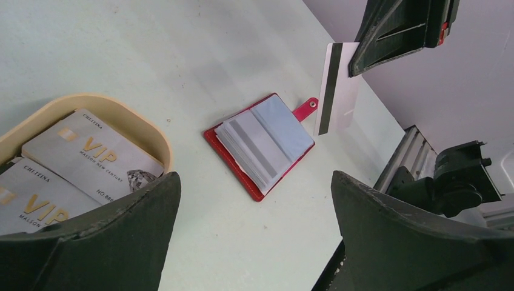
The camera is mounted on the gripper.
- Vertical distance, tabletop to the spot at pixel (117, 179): 2.9 centimeters.
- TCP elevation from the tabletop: 13.3 centimeters.
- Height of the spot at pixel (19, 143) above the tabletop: 3.0 centimeters.
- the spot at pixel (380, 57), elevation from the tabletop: 17.3 centimeters.
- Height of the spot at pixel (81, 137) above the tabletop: 3.0 centimeters.
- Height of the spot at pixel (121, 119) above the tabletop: 3.3 centimeters.
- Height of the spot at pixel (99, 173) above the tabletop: 2.9 centimeters.
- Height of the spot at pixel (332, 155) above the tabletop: 0.0 centimeters.
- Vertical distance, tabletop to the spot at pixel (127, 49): 0.0 centimeters.
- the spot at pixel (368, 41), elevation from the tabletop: 17.8 centimeters.
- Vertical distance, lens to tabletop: 24.9 centimeters.
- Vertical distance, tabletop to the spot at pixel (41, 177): 2.8 centimeters.
